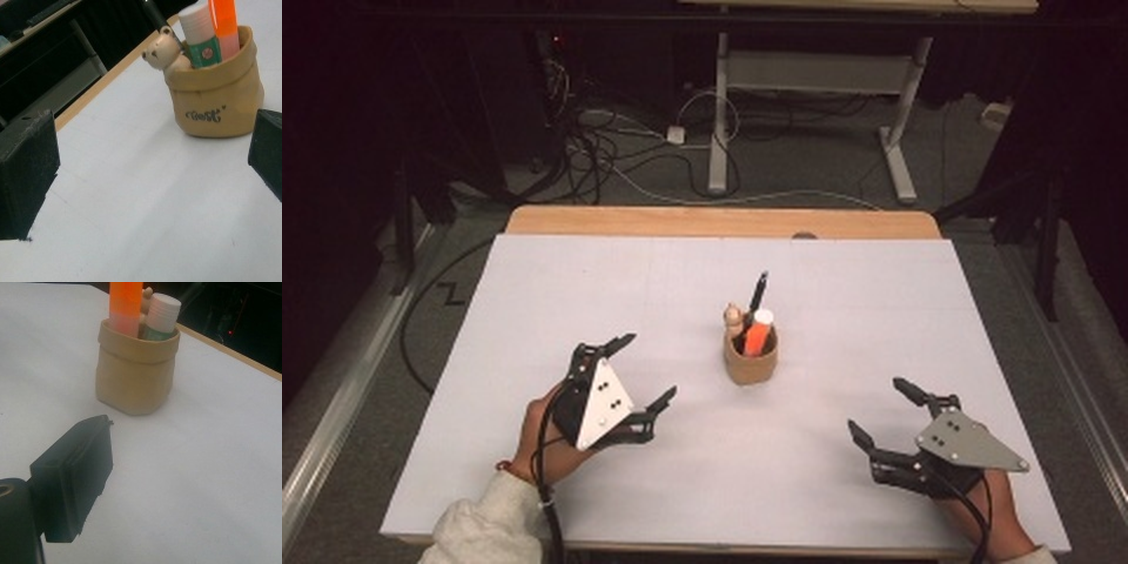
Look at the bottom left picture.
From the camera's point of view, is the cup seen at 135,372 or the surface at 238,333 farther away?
the surface at 238,333
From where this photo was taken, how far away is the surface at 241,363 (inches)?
17 inches
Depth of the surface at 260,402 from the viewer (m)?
0.32 meters
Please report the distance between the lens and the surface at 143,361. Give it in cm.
22 centimeters
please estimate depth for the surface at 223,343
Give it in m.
1.96 meters
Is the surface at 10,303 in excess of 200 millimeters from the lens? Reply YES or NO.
YES
